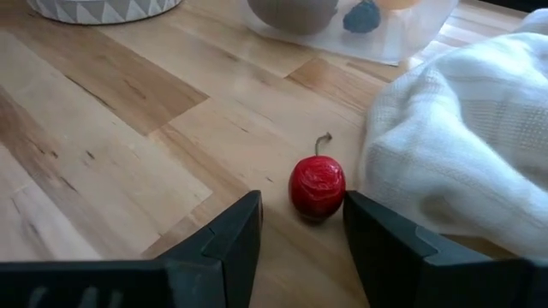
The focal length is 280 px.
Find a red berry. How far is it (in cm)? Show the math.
Pixel: (317, 186)
Endpoints: (288, 189), (343, 171)
Size in pixels = √((343 − 288)² + (189 − 171)²) = 58 px
True size ≈ 2.2 cm
Distance from the camera = focal length × true size / size in pixels = 280 × 2.2 / 58 = 10.6 cm
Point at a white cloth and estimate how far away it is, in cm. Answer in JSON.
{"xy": [463, 128], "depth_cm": 8.9}
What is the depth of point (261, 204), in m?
0.109
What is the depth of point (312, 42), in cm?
20.1
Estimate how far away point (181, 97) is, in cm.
15.6
